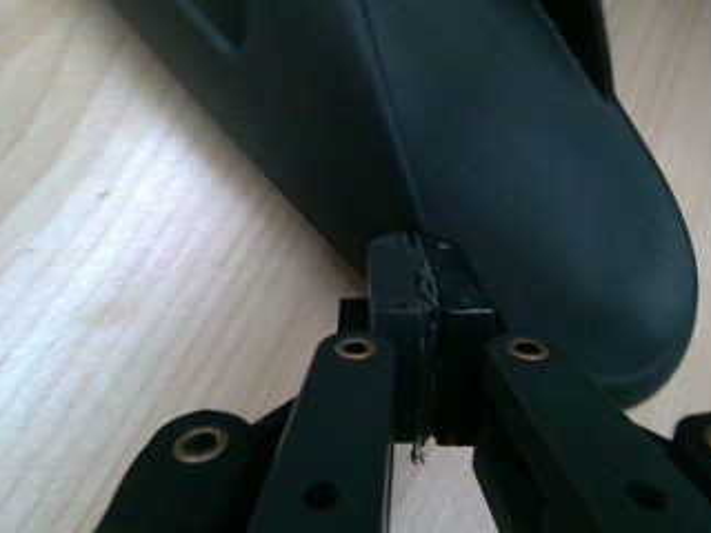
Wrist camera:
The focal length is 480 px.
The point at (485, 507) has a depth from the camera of 12 cm.
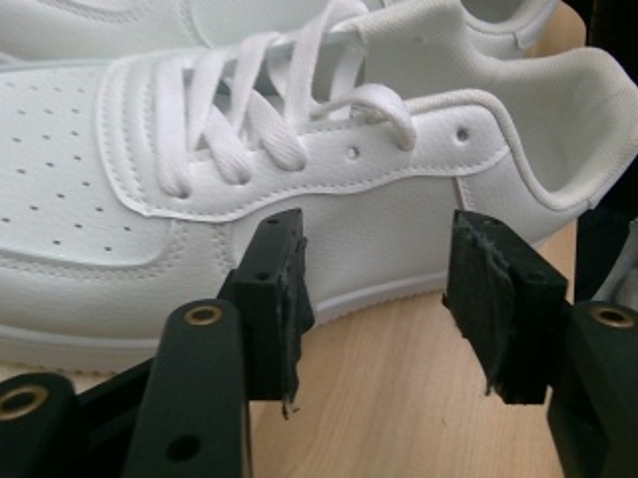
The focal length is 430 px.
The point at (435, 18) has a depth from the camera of 12 cm.
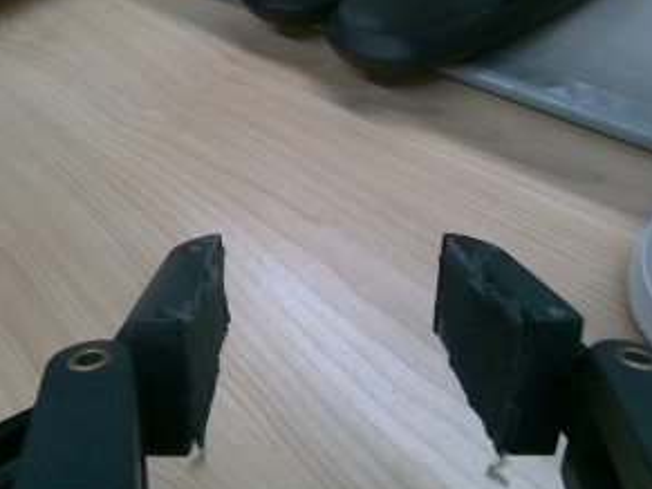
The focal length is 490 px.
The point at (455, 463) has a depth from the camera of 16 cm.
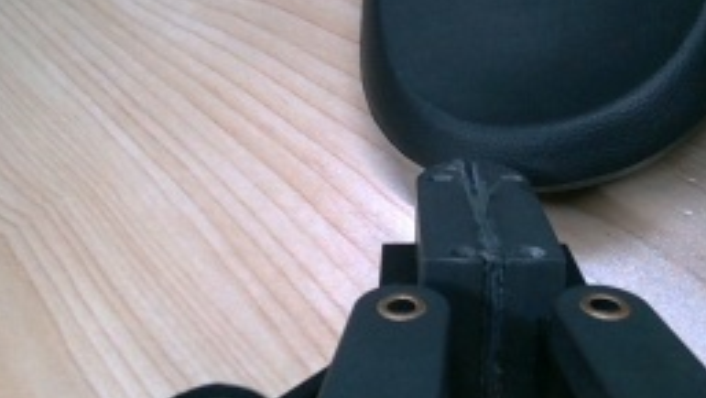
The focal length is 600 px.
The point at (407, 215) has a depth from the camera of 14 cm.
